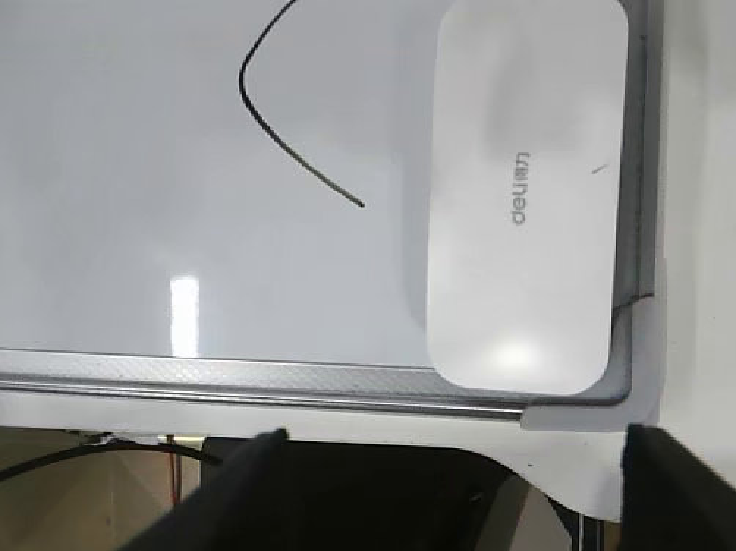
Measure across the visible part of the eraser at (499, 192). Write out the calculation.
Actual size ≈ 5.9 cm
Endpoints: (432, 189), (618, 200)
Size in the image = sqrt((618 - 432)^2 + (200 - 189)^2) = 186 px
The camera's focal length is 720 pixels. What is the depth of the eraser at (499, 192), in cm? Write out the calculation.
Depth = focal length * actual size / size in the image = 720 * 5.9 / 186 = 22.8 cm
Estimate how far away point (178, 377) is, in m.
0.29
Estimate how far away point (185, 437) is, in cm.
31.8
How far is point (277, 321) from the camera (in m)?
0.28
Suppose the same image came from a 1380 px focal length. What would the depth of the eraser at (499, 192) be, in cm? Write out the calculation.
Depth = focal length * actual size / size in the image = 1380 * 5.9 / 186 = 43.8 cm
